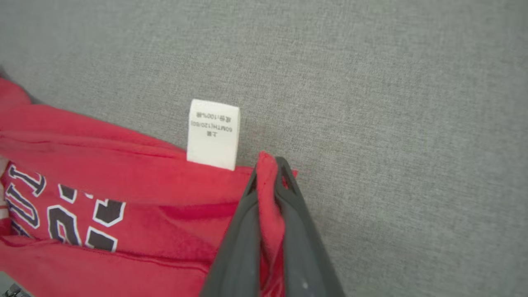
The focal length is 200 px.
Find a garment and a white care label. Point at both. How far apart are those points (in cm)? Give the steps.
Garment: at (116, 172), depth: about 14.6 cm
White care label: at (213, 116), depth: about 9.8 cm
Offset in the image plane: about 9.0 cm
Depth offset = 14.6 - 9.8 = 4.8 cm
Distance = sqrt(offset in the image plane^2 + depth offset^2) = sqrt(9.0^2 + 4.8^2) = 10.2 cm
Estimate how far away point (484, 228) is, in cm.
10.9
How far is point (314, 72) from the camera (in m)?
0.14
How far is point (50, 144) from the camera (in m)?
0.16
